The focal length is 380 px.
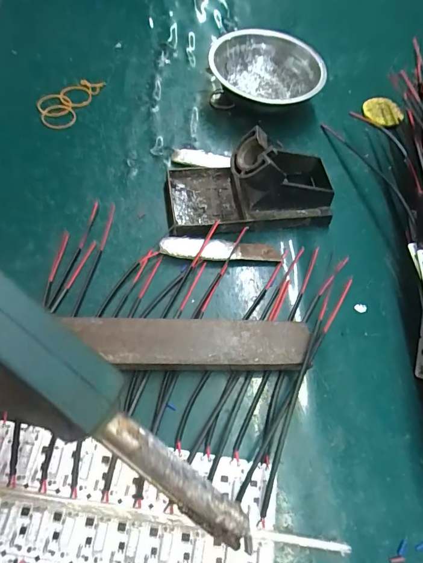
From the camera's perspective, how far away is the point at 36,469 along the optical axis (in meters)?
0.25

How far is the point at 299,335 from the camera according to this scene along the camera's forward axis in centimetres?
28.8

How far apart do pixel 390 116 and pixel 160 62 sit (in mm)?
277

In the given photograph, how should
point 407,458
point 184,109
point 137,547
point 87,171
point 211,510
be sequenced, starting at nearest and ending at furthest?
point 211,510 < point 137,547 < point 407,458 < point 87,171 < point 184,109

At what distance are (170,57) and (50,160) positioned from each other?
0.690 ft

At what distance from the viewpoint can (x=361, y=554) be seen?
238 millimetres

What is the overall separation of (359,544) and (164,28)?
0.59 meters

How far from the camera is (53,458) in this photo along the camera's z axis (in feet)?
0.80

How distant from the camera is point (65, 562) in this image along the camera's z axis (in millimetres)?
224

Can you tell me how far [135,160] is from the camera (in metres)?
0.38

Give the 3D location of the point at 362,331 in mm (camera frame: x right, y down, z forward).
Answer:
(124, 41, 314)

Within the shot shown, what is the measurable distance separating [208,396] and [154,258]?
124 millimetres

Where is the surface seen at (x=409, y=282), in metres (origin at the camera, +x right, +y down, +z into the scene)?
(0.176, 0.001, 0.339)

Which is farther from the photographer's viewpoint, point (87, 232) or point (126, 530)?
point (87, 232)

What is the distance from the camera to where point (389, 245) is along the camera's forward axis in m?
0.36

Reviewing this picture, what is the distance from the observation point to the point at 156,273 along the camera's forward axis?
32.2 centimetres

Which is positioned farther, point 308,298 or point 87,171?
point 87,171

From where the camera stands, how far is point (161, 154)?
38.8 cm

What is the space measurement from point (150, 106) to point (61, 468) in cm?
36.0

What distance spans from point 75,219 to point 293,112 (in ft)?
0.84

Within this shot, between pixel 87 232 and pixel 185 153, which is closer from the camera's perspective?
pixel 87 232

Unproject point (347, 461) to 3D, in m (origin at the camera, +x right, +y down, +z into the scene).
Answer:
(0.095, 0.125, 0.265)

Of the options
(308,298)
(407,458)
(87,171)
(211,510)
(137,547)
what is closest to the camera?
(211,510)
